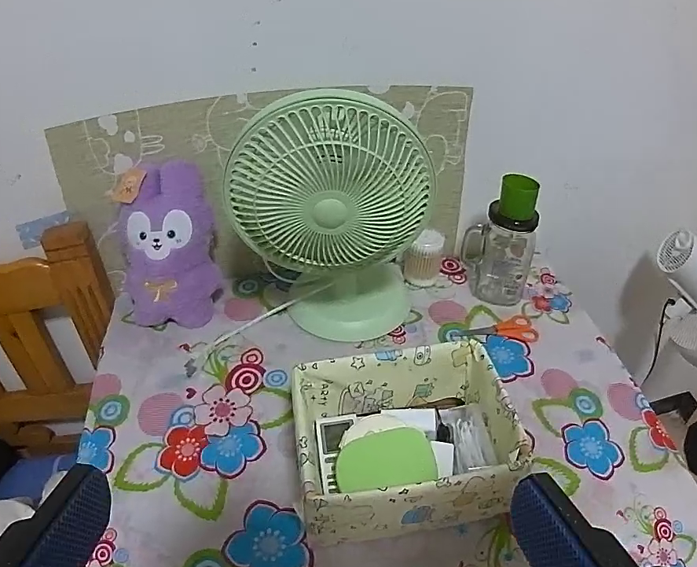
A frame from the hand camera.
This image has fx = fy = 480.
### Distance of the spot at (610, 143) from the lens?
0.741 m

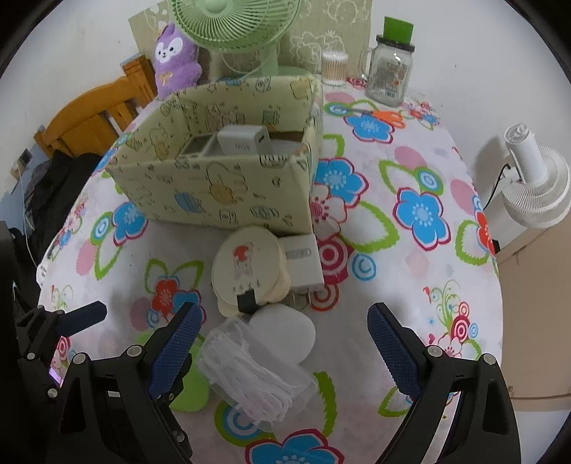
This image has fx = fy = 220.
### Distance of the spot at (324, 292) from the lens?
0.193 m

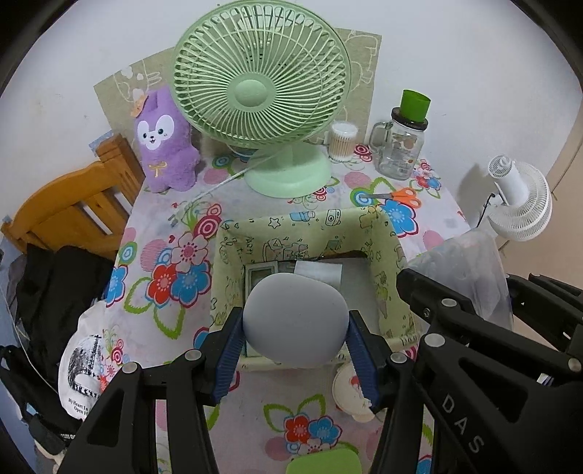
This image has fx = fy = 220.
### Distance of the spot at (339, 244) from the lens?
0.287 m

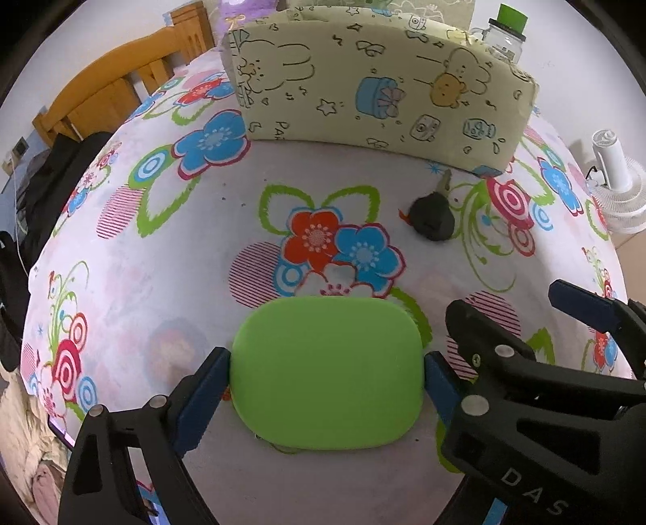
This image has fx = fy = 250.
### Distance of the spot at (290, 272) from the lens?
0.133 m

